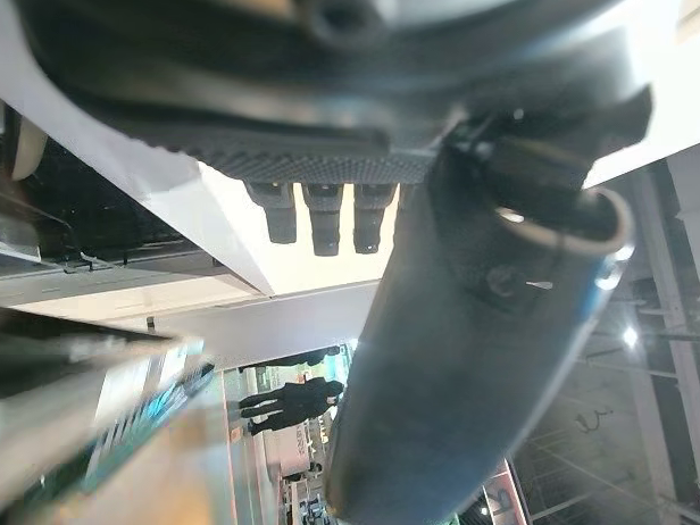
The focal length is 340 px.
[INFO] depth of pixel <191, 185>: 7.1 in
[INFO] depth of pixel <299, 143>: 2.4 in
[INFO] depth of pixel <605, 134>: 2.1 in
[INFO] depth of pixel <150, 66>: 2.0 in
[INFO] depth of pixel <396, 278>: 2.8 in
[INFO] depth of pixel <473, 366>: 2.7 in
